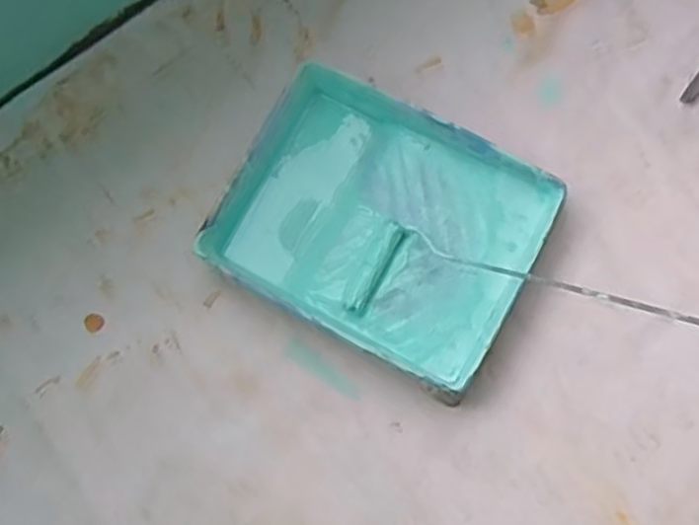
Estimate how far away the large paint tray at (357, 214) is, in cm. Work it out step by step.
Endpoints: (253, 143), (517, 296)
Physical size ≈ 35.5 cm
Size in the image = √((517 - 253)² + (296 - 143)²) = 305 px
Focal length ≈ 730 px
Distance = focal length · physical size / size in the image = 730 · 35.5 / 305 = 85.0 cm
